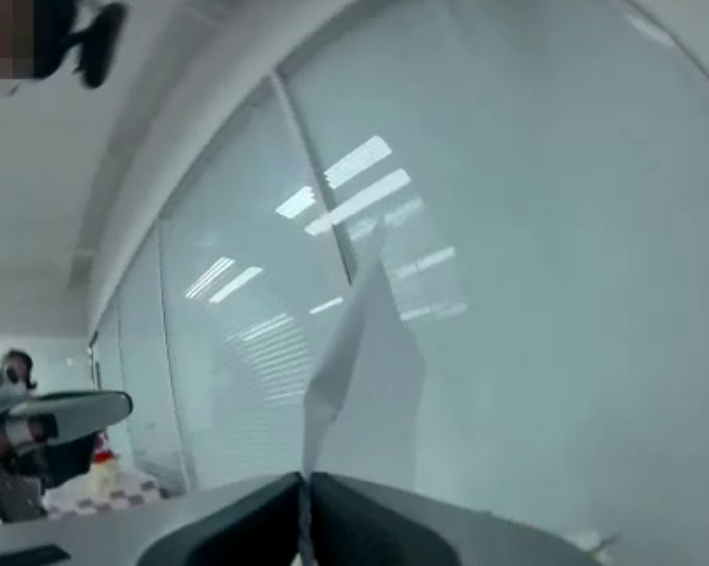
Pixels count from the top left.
closer to viewer pixel (x=65, y=373) vs pixel (x=168, y=438) ... Pixel (x=168, y=438)
pixel (x=509, y=371) z-depth ... 47.6 cm
farther from lens, pixel (x=431, y=185) or pixel (x=166, y=243) ... Pixel (x=166, y=243)
